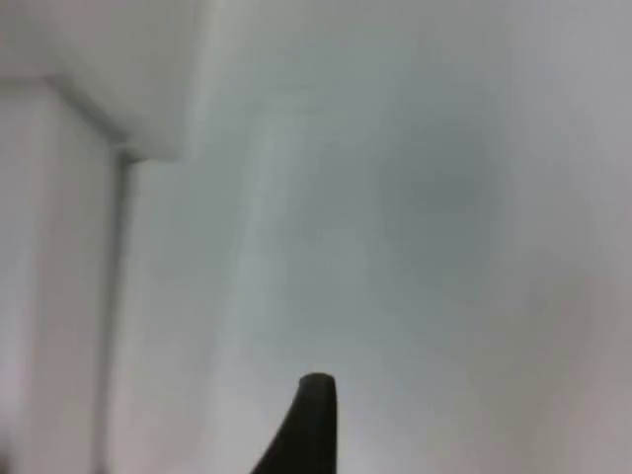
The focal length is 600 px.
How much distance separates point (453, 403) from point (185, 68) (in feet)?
0.619

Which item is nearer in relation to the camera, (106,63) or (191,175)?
(106,63)

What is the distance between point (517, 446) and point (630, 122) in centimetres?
15.2

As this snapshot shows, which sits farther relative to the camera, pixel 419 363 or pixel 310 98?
pixel 310 98

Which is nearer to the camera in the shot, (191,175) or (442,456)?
(442,456)

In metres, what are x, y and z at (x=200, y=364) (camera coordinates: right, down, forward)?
(-0.051, 0.050, 0.271)

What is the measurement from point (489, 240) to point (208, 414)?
146 millimetres

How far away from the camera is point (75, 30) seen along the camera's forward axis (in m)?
0.179

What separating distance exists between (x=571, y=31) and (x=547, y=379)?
0.528ft

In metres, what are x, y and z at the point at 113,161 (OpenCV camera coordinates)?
(-0.089, -0.041, 0.266)

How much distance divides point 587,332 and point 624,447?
0.048 metres

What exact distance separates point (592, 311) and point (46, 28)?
0.231m

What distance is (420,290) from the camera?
26.7 cm

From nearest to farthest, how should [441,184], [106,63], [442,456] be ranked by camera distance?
[106,63] → [442,456] → [441,184]

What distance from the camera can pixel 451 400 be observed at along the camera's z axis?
0.257 meters

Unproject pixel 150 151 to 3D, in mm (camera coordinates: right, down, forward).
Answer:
(-76, -48, 280)

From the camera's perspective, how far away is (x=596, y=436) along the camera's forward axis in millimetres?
249

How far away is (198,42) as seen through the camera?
288mm

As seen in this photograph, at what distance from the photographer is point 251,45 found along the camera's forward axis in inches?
11.71

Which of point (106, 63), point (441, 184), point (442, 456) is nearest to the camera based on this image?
point (106, 63)

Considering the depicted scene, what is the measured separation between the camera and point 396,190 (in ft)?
0.909

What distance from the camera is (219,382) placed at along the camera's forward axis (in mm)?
269

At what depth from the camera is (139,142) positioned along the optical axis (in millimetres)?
267
